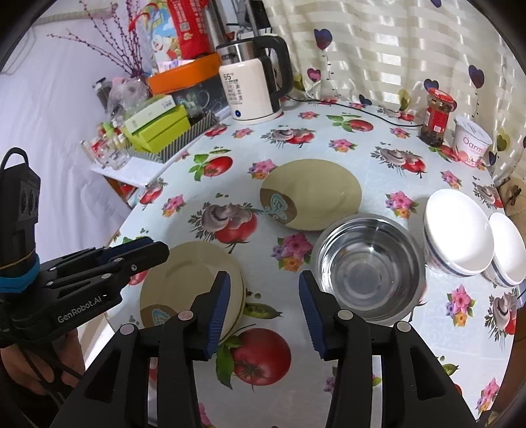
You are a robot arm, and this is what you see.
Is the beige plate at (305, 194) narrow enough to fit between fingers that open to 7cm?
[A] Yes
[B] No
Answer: B
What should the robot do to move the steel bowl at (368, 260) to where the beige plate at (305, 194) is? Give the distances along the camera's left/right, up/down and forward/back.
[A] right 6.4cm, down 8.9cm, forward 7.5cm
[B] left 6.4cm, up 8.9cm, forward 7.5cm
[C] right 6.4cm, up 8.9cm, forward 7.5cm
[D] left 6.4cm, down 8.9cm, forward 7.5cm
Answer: B
